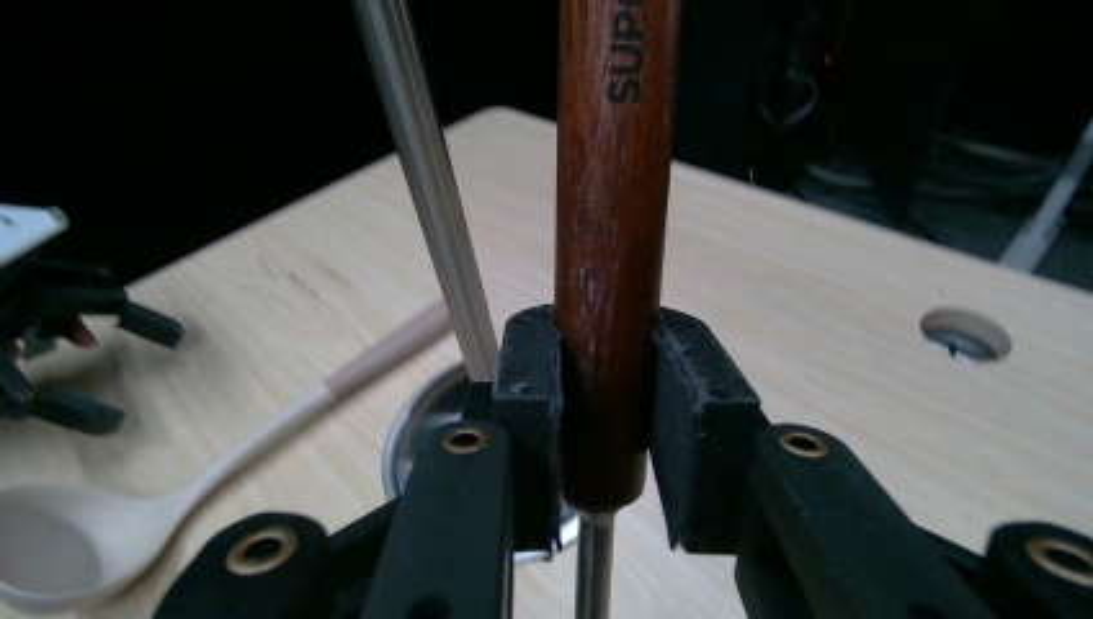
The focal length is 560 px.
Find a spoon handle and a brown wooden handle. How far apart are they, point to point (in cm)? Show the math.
Spoon handle: at (424, 328), depth ≈ 40.9 cm
Brown wooden handle: at (619, 32), depth ≈ 7.4 cm
Difference in the image plane ≈ 11.1 cm
Depth difference = 40.9 - 7.4 = 33.5 cm
Straight-line distance = √(difference in the image plane² + depth difference²) = √(11.1² + 33.5²) = 35.3 cm
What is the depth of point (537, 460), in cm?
7.5
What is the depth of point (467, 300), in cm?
24.9
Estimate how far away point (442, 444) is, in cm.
6.8
